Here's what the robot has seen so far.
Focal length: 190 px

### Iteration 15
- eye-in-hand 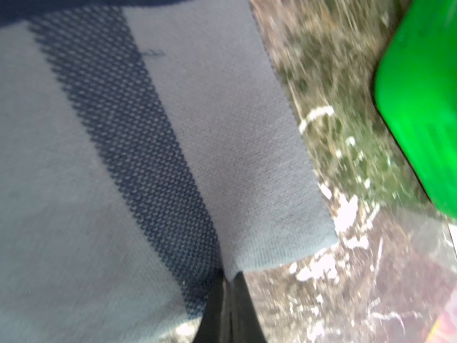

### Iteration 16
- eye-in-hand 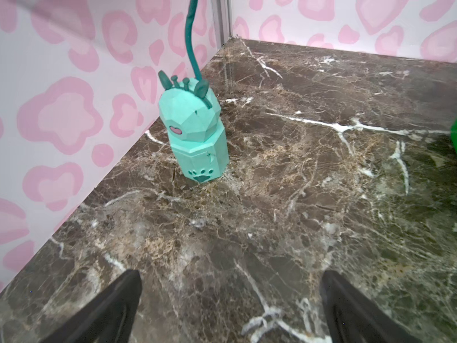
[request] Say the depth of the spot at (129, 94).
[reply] 32.1 centimetres.
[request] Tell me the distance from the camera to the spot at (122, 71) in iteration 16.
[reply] 30.3 centimetres.
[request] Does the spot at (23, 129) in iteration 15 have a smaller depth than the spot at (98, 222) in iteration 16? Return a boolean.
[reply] True
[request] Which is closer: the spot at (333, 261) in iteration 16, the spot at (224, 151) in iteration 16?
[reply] The spot at (333, 261) in iteration 16.
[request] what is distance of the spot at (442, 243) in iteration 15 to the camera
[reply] 38.8 centimetres.
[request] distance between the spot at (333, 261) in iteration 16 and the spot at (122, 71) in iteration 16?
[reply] 36.7 centimetres.
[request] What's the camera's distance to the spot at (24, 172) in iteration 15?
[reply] 7.5 centimetres.
